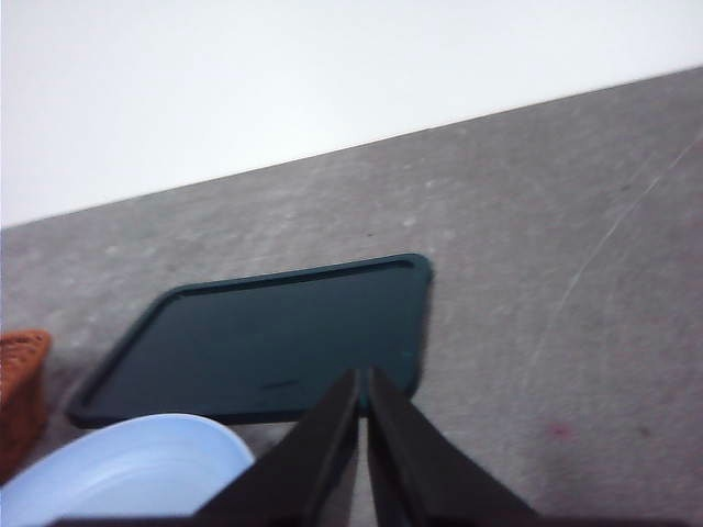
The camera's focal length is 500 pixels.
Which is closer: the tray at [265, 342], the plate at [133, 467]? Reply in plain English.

Of the tray at [265, 342] and the plate at [133, 467], the lower depth value goes to the plate.

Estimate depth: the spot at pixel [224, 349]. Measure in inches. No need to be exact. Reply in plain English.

From where the picture was taken, the spot at pixel [224, 349] is about 15in away.

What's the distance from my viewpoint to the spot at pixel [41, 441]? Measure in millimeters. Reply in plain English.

The spot at pixel [41, 441] has a depth from the camera of 357mm.

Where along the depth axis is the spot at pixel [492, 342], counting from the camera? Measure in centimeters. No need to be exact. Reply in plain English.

The depth of the spot at pixel [492, 342] is 31cm.

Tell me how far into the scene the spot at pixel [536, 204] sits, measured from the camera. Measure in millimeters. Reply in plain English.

The spot at pixel [536, 204] appears at a camera distance of 442mm.

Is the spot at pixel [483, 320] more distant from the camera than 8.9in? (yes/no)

Yes.

